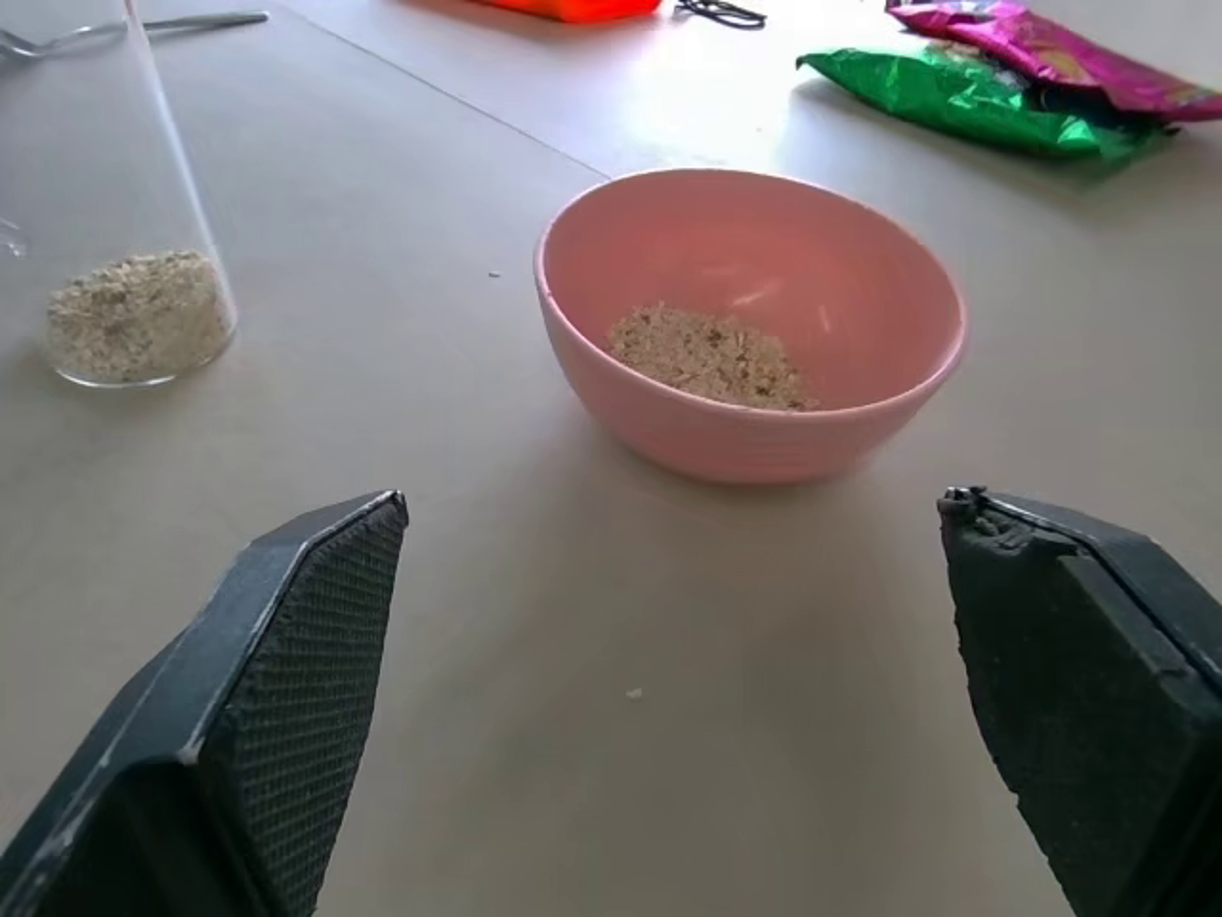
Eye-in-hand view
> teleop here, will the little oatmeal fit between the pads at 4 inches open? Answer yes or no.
Yes.
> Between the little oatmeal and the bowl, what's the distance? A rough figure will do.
8 inches or so.
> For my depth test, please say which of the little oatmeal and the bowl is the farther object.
I'd go with the little oatmeal.
